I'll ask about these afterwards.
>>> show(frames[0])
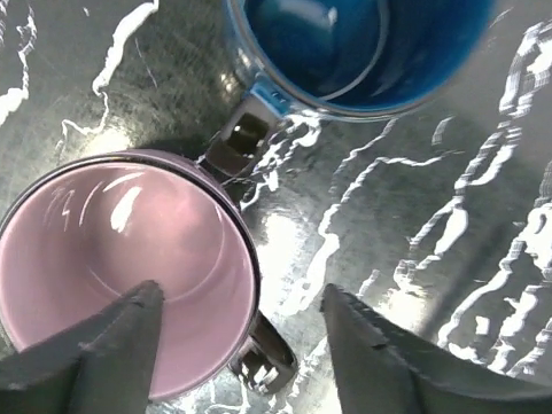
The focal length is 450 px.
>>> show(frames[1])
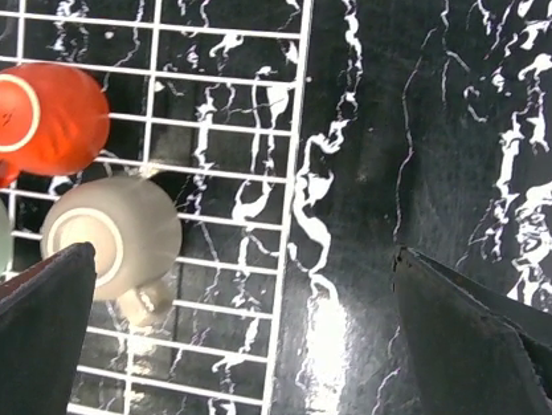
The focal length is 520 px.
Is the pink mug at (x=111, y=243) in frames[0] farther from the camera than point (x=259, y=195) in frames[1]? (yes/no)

No.

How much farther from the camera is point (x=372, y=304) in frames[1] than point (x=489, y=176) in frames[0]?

86 millimetres.

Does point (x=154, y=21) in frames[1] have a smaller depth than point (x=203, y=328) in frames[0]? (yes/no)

No.

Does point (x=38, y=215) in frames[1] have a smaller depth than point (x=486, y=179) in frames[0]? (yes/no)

No.

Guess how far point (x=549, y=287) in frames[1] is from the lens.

326 millimetres.

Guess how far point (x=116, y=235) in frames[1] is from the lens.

246 millimetres.

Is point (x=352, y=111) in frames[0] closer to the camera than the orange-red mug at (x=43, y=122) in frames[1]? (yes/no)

Yes.

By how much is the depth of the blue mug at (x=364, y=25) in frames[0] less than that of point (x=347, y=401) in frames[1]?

122 millimetres.

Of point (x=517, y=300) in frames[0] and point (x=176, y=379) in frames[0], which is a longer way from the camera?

Point (x=517, y=300) in frames[0].

